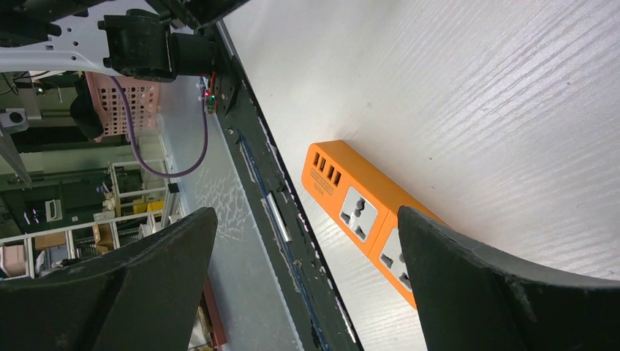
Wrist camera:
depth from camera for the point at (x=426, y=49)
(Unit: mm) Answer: 212 mm
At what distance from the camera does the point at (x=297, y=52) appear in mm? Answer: 333 mm
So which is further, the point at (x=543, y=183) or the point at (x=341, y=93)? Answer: the point at (x=341, y=93)
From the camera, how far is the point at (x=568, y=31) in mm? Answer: 151 mm
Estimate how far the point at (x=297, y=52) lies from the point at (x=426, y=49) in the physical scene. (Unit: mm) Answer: 158 mm
